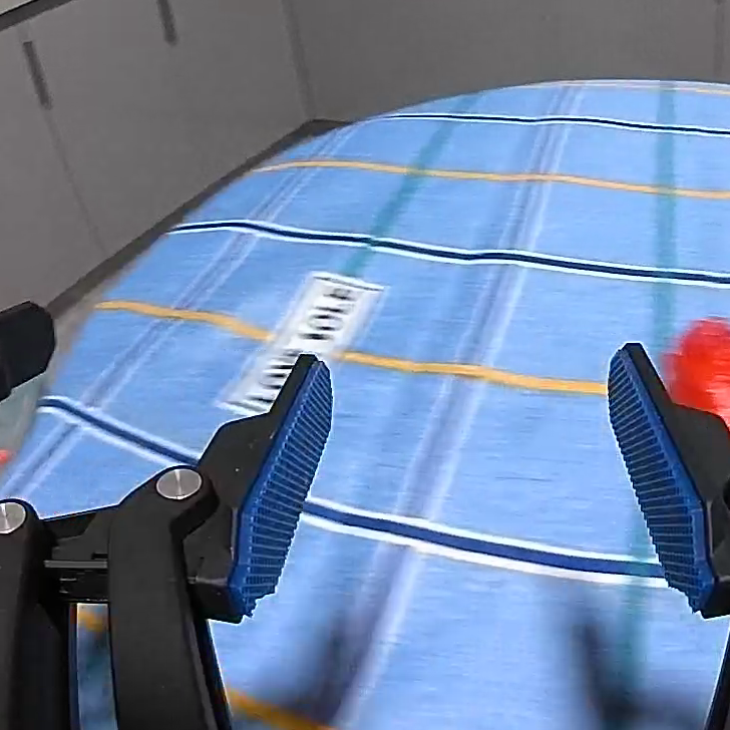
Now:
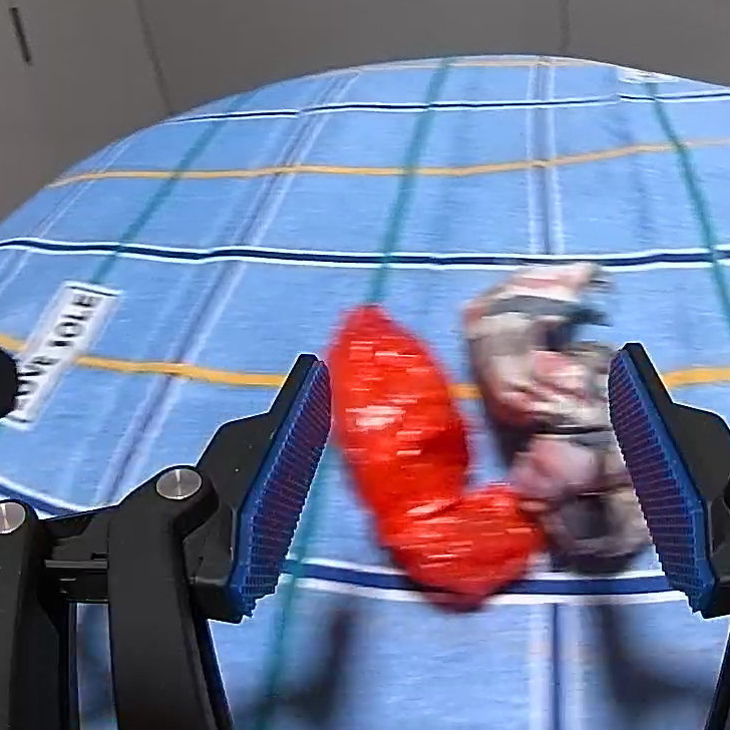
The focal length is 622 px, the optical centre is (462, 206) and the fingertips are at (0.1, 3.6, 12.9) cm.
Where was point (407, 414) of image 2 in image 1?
out of view
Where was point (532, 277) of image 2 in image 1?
out of view
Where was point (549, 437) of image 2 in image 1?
out of view
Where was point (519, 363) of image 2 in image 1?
out of view
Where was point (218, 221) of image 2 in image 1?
[477, 222]
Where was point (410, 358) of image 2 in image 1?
out of view
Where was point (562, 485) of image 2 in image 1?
out of view
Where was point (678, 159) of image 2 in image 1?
out of view
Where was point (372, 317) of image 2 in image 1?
[719, 328]
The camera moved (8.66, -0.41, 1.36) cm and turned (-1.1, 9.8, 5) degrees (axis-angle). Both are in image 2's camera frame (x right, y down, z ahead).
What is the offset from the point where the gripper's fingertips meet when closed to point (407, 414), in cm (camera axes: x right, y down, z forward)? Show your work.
Match in image 1: out of view, so can't triangulate
Estimated depth: about 16.0 cm
Right of the camera: about -1.5 cm
Down from the camera: about 5.6 cm
From the fingertips = (right, down, depth) - fingertips = (-1.5, 5.6, 16.0) - (0.1, 3.6, 12.9) = (-1.6, 2.0, 3.1) cm
Between the fingers? no
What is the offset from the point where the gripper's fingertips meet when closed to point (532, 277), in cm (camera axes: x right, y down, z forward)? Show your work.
Match in image 1: out of view, so can't triangulate
Estimated depth: about 22.3 cm
Right of the camera = (x - centre x) * depth / focal length = (532 - 462) * 22.3 / 622 = 2.5 cm
Down from the camera = (y - centre y) * depth / focal length = (277 - 206) * 22.3 / 622 = 2.5 cm
From the fingertips = (right, down, depth) - fingertips = (2.5, 2.5, 22.3) - (0.1, 3.6, 12.9) = (2.4, -1.1, 9.4) cm
Between the fingers? no
